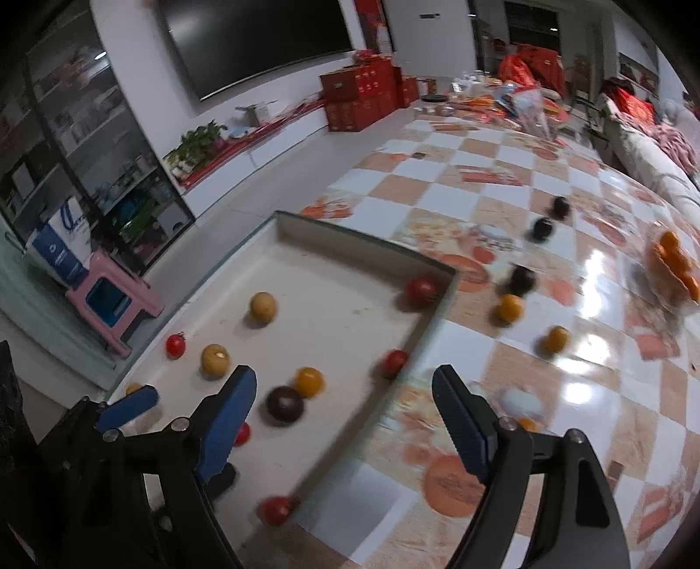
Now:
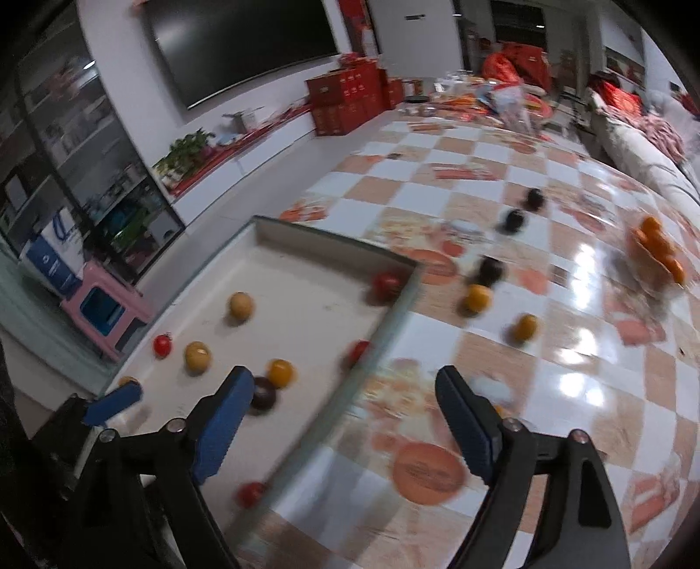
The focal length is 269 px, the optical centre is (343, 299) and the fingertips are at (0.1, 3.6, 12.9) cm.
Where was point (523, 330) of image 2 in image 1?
[554, 342]
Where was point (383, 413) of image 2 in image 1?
[416, 425]
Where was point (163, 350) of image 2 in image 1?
[176, 350]
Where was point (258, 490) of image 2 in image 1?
[283, 505]
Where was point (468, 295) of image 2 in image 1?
[501, 304]
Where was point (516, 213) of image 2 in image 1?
[544, 222]
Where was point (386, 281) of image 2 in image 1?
[421, 287]
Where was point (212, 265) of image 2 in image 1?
[230, 261]
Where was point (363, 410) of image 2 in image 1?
[395, 422]
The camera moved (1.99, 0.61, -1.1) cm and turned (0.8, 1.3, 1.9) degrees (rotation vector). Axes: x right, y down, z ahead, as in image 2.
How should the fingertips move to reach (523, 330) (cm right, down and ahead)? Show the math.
Match in image 1: (554, 342)
Lens distortion: too large to triangulate
Depth: about 16.7 cm
Right of the camera: about 13.4 cm
Down from the camera: about 2.3 cm
From the fingertips = (right, down, depth) - fingertips = (13.4, 2.3, 16.7) - (0.1, 3.6, 12.9) = (13.3, -1.3, 3.8) cm
Is that point where the fingertips would close? no
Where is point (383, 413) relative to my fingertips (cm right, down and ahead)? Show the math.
Match in image 1: (416, 425)
Lens distortion: too large to triangulate
Depth: about 17.1 cm
Right of the camera: about 2.7 cm
Down from the camera: about 7.8 cm
From the fingertips = (right, down, depth) - fingertips = (2.7, 7.8, 17.1) - (0.1, 3.6, 12.9) = (2.6, 4.2, 4.2) cm
Is that point where the fingertips would close? no
